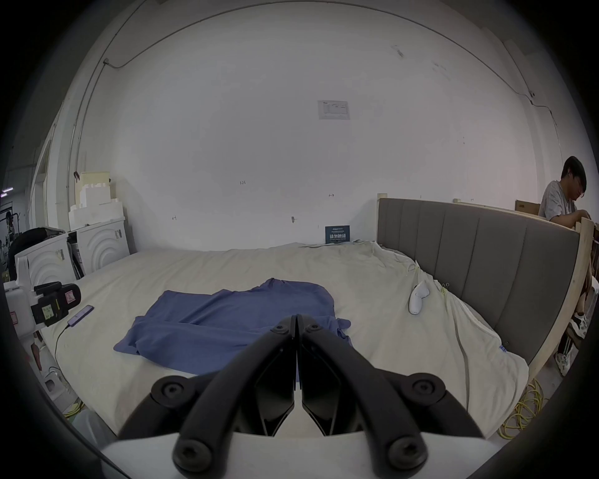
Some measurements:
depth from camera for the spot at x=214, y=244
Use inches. Close to 49.6 in.
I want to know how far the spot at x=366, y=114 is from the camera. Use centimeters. The camera is 102.3 cm from the spot at x=366, y=114.
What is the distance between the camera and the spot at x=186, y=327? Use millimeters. Somewhere near 394 mm.
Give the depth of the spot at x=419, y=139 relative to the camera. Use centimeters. The spot at x=419, y=139 sits about 104.5 cm away.
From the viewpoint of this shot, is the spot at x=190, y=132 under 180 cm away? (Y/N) Y
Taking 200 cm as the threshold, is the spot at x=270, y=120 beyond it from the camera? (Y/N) N
